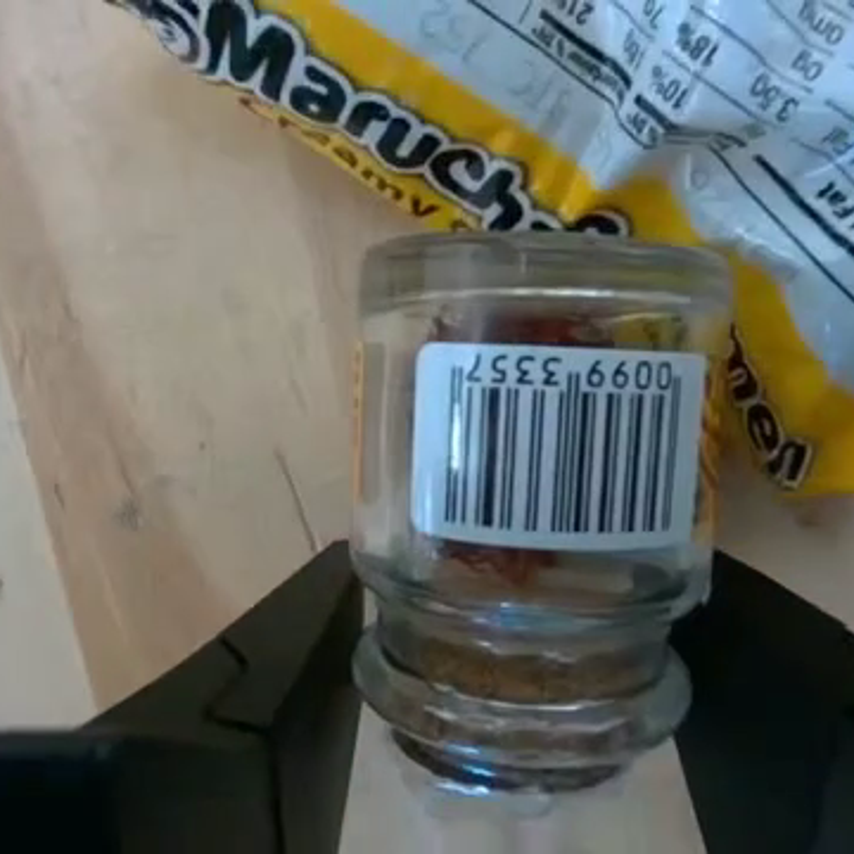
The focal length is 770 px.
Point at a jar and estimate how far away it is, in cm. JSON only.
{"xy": [544, 345], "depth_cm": 7.1}
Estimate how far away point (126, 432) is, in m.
0.111
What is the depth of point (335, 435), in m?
0.113
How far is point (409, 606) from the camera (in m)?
0.078
